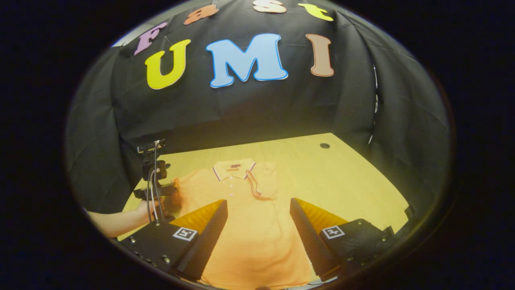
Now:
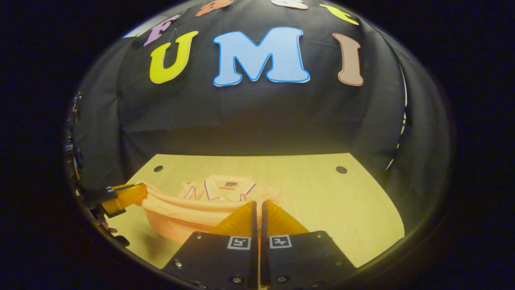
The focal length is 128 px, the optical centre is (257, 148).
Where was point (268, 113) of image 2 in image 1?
[257, 106]
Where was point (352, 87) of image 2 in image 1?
[324, 78]
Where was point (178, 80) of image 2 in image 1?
[177, 85]
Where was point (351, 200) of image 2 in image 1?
[337, 167]
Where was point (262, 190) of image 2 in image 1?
[262, 166]
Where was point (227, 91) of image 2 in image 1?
[223, 91]
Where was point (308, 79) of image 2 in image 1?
[286, 76]
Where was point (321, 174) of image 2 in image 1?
[308, 150]
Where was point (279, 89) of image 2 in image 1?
[264, 86]
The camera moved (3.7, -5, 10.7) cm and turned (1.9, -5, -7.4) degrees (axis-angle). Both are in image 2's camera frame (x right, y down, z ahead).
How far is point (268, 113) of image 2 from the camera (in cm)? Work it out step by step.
Match in image 1: (257, 106)
Lens distortion: too large to triangulate
Depth by eye ≈ 46.3 cm
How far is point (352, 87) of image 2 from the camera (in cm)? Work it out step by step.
Match in image 1: (324, 78)
Lens distortion: too large to triangulate
Depth by eye ≈ 37.0 cm
